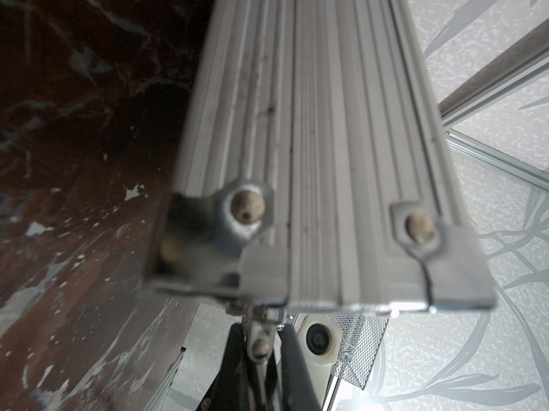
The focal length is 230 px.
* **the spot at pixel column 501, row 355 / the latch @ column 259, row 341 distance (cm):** 84.5
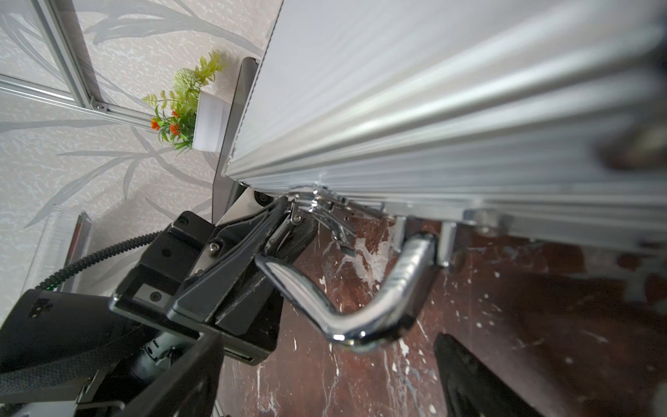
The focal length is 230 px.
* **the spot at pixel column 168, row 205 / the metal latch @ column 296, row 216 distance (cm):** 77.9
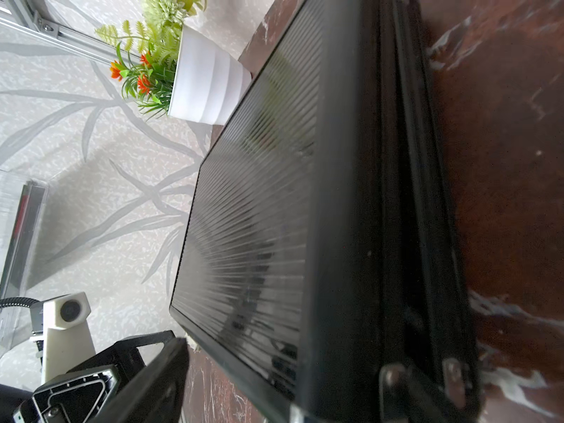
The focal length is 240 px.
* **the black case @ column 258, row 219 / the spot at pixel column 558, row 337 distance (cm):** 13.2
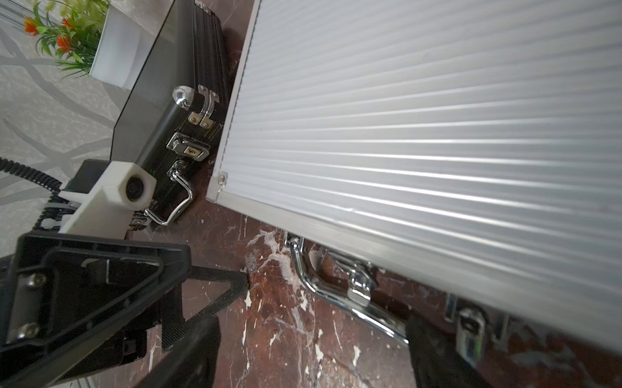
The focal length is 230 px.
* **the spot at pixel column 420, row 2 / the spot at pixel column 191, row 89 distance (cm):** 21.7
